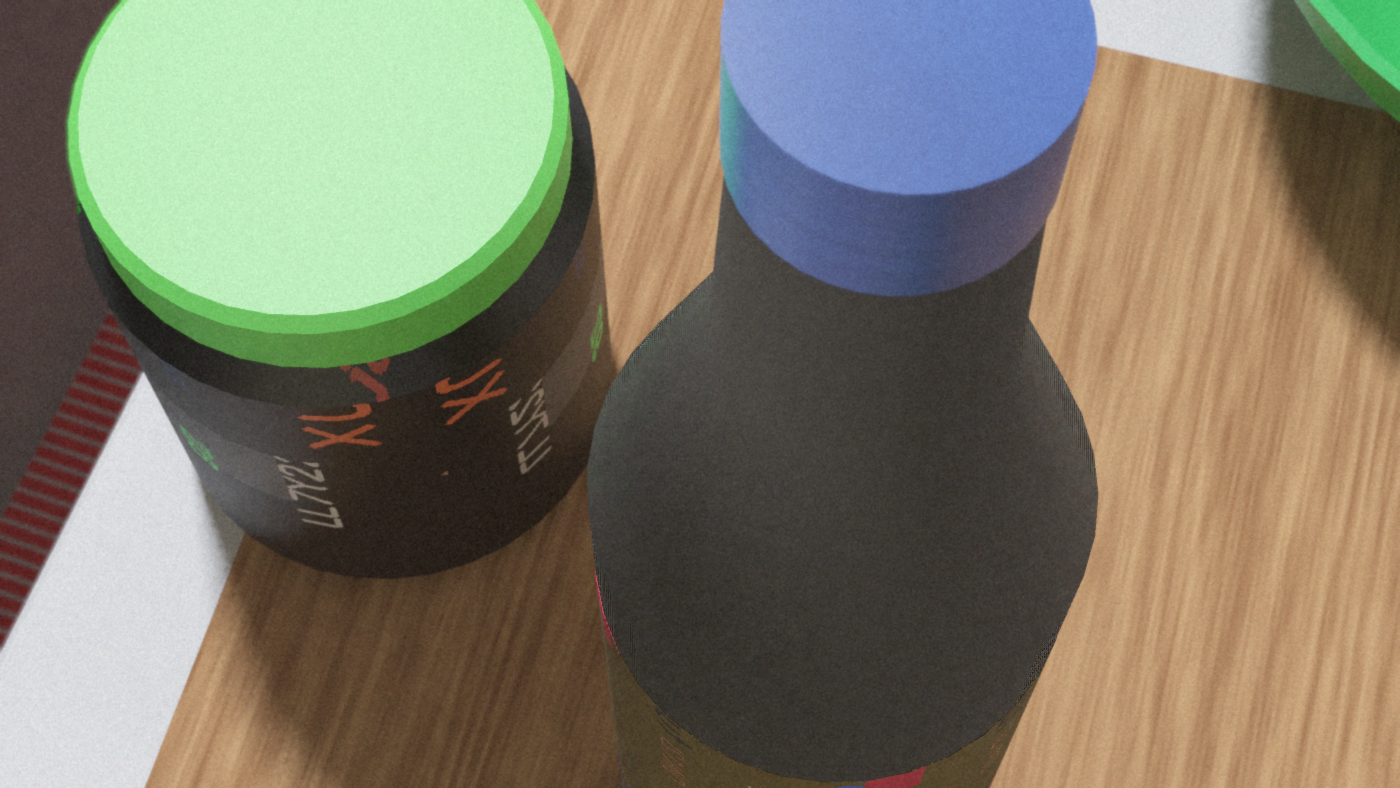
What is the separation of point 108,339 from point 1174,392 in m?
0.78

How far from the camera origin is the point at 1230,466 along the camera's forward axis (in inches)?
16.26

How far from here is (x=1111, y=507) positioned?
16.13 inches

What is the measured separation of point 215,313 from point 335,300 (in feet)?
0.06

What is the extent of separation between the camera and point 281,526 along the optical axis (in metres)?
0.38

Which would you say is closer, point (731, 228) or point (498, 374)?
point (731, 228)

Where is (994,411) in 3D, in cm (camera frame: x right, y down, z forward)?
(2.9, 0.2, 22.1)

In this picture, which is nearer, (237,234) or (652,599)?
(652,599)

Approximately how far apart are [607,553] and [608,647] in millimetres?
36

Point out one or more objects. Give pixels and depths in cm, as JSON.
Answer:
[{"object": "bottle", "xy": [853, 412], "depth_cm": 20.8}]

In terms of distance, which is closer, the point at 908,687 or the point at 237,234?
the point at 908,687

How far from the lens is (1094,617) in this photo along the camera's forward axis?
0.40 meters

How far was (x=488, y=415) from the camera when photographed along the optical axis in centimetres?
35.1

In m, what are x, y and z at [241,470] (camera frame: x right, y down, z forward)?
(-0.075, 0.012, 0.363)

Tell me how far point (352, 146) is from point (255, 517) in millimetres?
87

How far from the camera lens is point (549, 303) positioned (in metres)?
0.34

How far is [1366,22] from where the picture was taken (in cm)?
43.8

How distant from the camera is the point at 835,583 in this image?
23.2cm
